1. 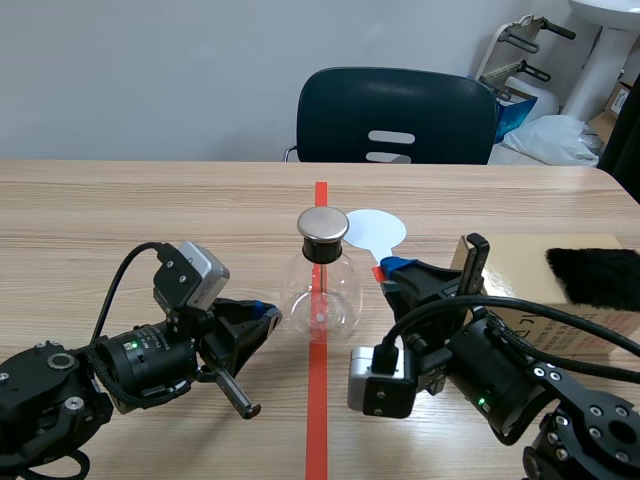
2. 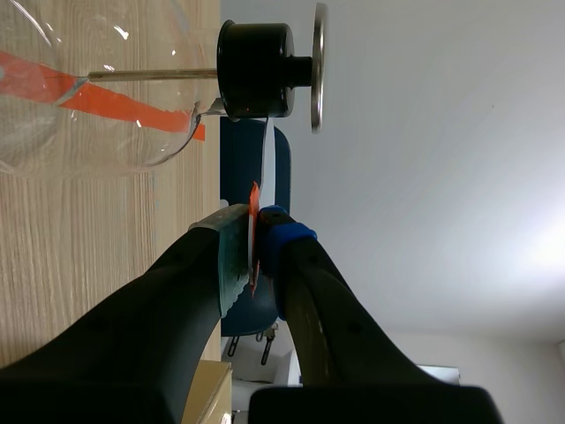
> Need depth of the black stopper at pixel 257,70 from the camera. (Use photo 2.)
126 mm
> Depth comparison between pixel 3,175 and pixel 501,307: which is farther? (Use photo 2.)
pixel 501,307
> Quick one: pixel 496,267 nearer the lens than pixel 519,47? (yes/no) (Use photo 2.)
no
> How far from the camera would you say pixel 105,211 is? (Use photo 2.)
254 mm
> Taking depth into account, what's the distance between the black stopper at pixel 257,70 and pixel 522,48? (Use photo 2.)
912 mm
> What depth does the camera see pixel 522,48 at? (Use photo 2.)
781 mm
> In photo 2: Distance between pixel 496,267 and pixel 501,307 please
454 mm
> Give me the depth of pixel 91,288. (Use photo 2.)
242 mm
